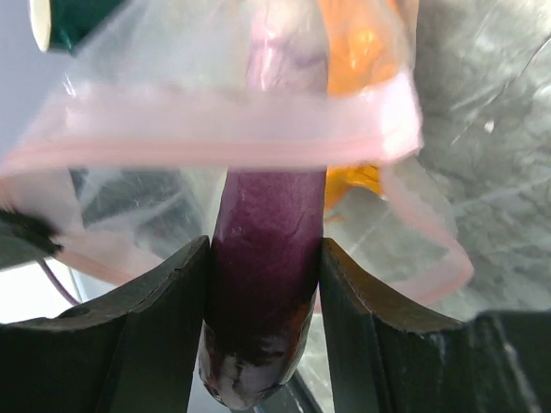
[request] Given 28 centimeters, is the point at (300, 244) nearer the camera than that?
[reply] Yes
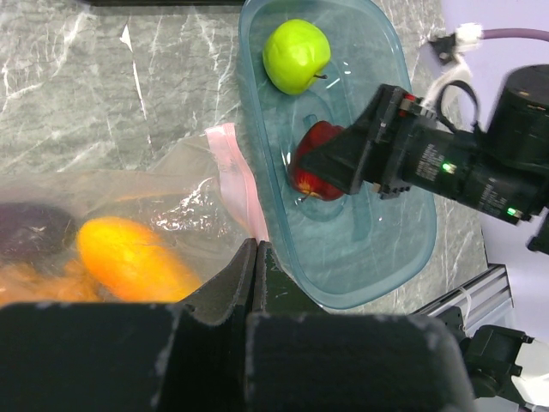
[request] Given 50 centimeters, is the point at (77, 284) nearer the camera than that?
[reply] Yes
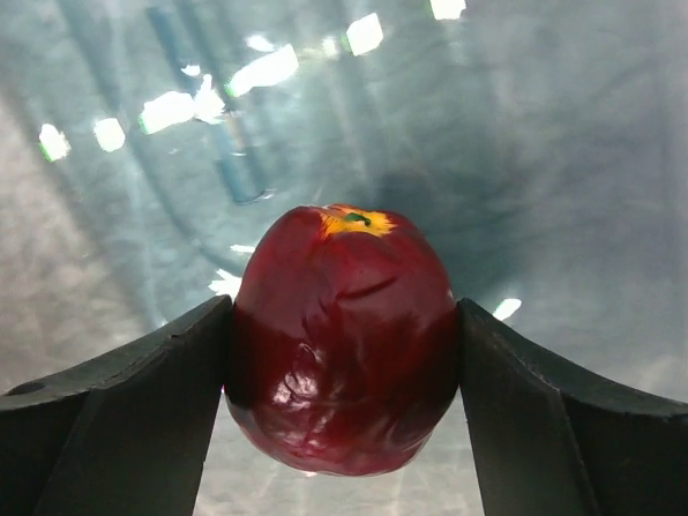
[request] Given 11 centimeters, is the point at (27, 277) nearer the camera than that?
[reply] No
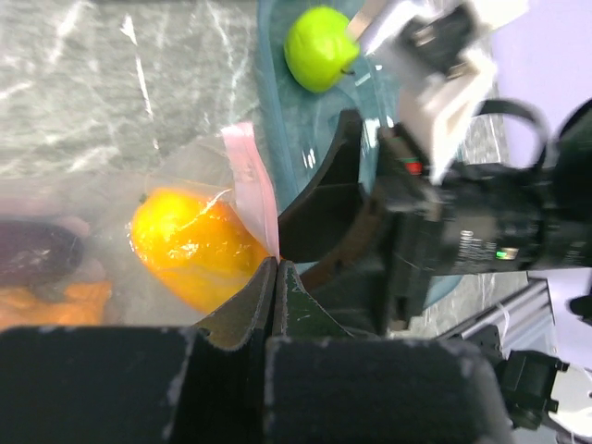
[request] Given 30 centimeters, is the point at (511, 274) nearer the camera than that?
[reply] No
